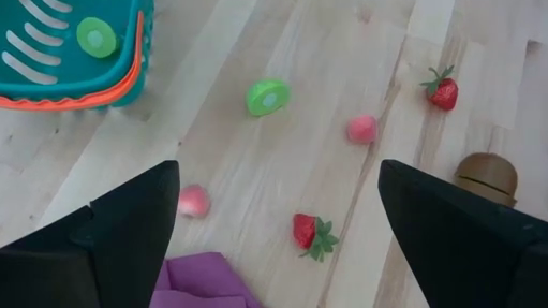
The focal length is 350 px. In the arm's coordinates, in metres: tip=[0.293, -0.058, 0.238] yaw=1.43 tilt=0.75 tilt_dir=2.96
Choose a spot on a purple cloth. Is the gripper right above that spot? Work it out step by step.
Purple cloth: pixel (200, 282)
Going straight down, the gripper lands at: (253, 238)
Offset right in the picture ≈ -0.049 m
Offset up in the picture ≈ -0.038 m
Picture right, in the arm's axes = (cos(yaw), sin(yaw)) = (cos(1.43), sin(1.43)) = (0.140, 0.990)
Picture up, in the arm's axes = (-sin(yaw), cos(yaw)) = (-0.990, 0.140)
Move = offset right × picture right + offset up × picture up = -0.049 × (0.140, 0.990) + (-0.038) × (-0.990, 0.140) = (0.031, -0.054) m
New position = tip + move = (0.293, -0.058) + (0.031, -0.054) = (0.324, -0.112) m
Distance to move = √(0.031² + (-0.054)²) = 0.062 m
Lined up (within 0.02 m)? 0.062 ≥ 0.02, so no
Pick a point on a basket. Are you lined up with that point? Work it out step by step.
Basket: pixel (54, 45)
Going straight down, the gripper lands at: (253, 238)
Offset right in the picture ≈ -0.240 m
Offset up in the picture ≈ 0.218 m
Picture right, in the arm's axes = (cos(yaw), sin(yaw)) = (cos(1.43), sin(1.43)) = (0.140, 0.990)
Picture up, in the arm's axes = (-sin(yaw), cos(yaw)) = (-0.990, 0.140)
Move = offset right × picture right + offset up × picture up = -0.240 × (0.140, 0.990) + 0.218 × (-0.990, 0.140) = (-0.249, -0.207) m
New position = tip + move = (0.293, -0.058) + (-0.249, -0.207) = (0.044, -0.265) m
Distance to move = √((-0.249)² + (-0.207)²) = 0.324 m
Lined up (within 0.02 m)? 0.324 ≥ 0.02, so no
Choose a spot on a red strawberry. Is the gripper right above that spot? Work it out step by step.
Red strawberry: pixel (440, 88)
Going straight down, the gripper lands at: (253, 238)
Offset right in the picture ≈ 0.201 m
Offset up in the picture ≈ 0.152 m
Picture right, in the arm's axes = (cos(yaw), sin(yaw)) = (cos(1.43), sin(1.43)) = (0.140, 0.990)
Picture up, in the arm's axes = (-sin(yaw), cos(yaw)) = (-0.990, 0.140)
Move = offset right × picture right + offset up × picture up = 0.201 × (0.140, 0.990) + 0.152 × (-0.990, 0.140) = (-0.122, 0.220) m
New position = tip + move = (0.293, -0.058) + (-0.122, 0.220) = (0.171, 0.162) m
Distance to move = √((-0.122)² + 0.220²) = 0.252 m
Lined up (within 0.02 m)? 0.252 ≥ 0.02, so no
